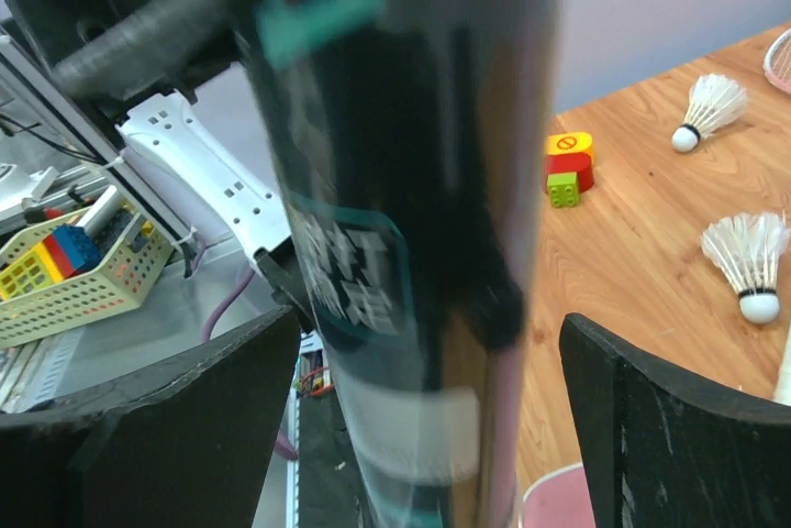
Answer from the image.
State the distance between the gripper fingertips and the tube seen at (401,85).
Answer: 3 inches
